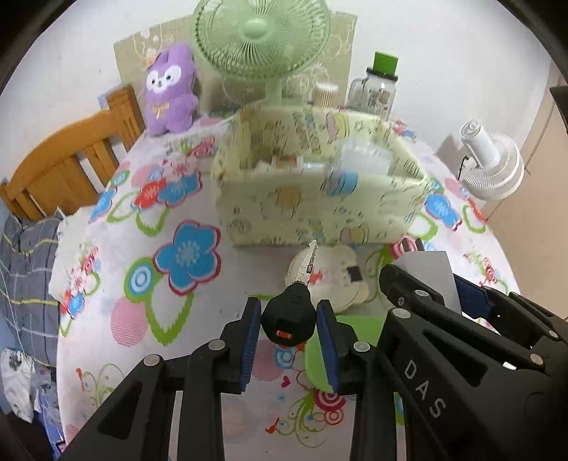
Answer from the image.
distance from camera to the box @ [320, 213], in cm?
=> Approximately 19 cm.
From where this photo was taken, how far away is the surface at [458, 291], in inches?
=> Roughly 4 in from the viewpoint.
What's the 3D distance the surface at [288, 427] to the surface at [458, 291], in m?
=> They're about 0.17 m apart.
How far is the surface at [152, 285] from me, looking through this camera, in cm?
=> The camera is 21 cm from the surface at [152, 285].
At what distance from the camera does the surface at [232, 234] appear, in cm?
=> It's about 21 cm away.
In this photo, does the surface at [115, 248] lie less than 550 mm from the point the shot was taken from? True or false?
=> True
